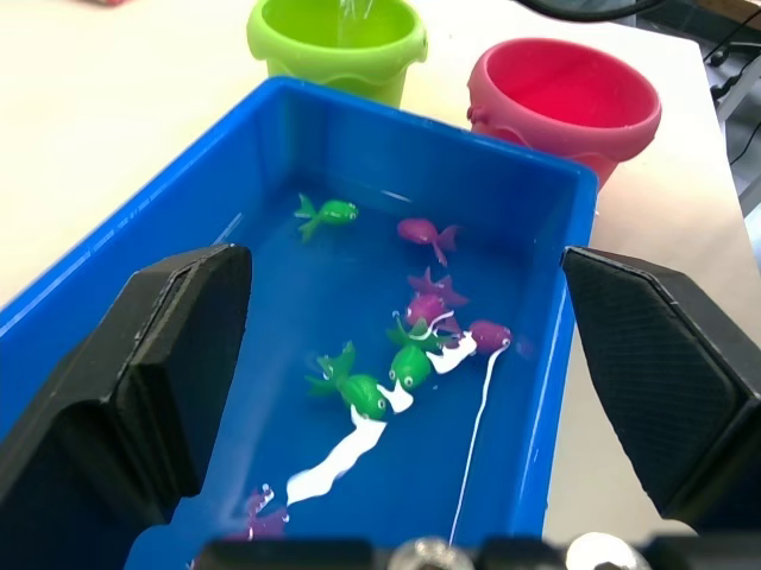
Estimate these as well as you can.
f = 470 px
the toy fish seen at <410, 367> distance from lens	21.6cm
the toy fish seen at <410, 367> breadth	1.8cm
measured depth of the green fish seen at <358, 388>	20.8cm
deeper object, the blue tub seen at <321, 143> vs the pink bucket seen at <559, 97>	the pink bucket
